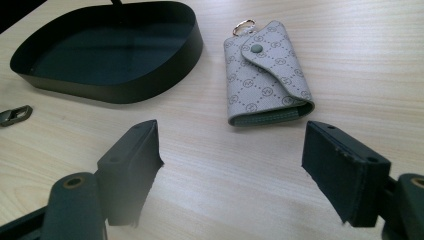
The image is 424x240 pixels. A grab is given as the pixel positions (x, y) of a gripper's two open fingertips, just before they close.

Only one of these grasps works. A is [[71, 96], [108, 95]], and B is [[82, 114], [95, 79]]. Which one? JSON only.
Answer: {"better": "B", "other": "too_narrow"}

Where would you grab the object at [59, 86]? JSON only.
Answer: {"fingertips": [[91, 115], [104, 81]]}

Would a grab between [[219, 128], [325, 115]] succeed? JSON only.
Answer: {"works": false, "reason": "off_balance"}

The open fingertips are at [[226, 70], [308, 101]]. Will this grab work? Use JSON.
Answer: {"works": false, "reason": "too_narrow"}

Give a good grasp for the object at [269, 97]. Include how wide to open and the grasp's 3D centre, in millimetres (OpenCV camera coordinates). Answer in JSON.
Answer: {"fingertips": [[216, 81], [308, 65]], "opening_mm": 85, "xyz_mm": [46, -43, 202]}

